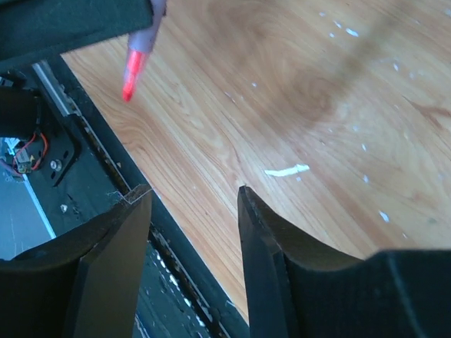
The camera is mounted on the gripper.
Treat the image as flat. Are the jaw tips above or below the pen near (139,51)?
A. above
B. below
B
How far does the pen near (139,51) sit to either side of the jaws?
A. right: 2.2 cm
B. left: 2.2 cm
B
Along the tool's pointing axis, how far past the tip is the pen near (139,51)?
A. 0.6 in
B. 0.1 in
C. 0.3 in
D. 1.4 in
D
